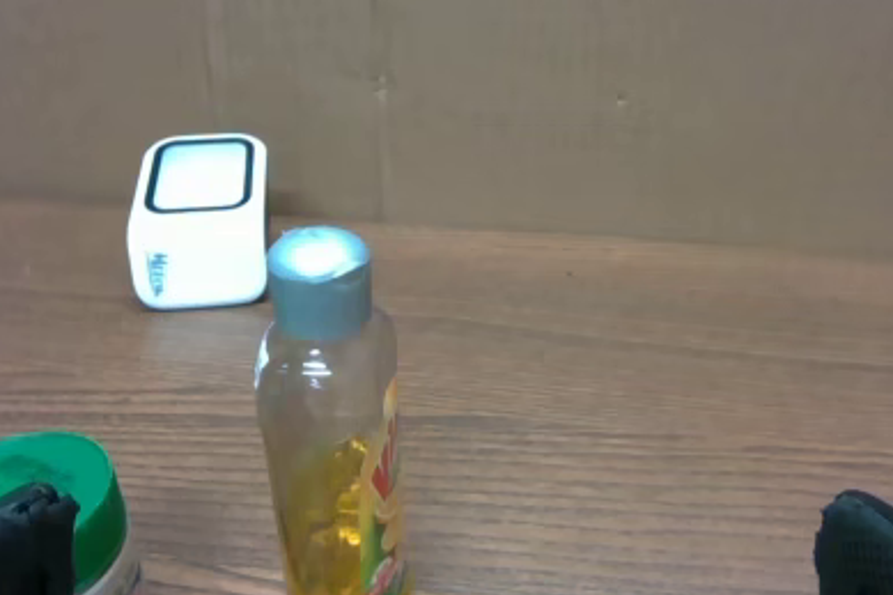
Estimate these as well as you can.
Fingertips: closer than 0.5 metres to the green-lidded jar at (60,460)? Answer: yep
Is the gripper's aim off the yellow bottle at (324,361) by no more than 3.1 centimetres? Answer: nope
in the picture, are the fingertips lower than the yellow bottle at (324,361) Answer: yep
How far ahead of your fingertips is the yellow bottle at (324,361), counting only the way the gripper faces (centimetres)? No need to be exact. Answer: 12 centimetres
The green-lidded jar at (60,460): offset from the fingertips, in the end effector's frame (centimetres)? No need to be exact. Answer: left by 14 centimetres, down by 10 centimetres, forward by 13 centimetres
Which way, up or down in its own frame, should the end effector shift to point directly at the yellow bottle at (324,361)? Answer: down
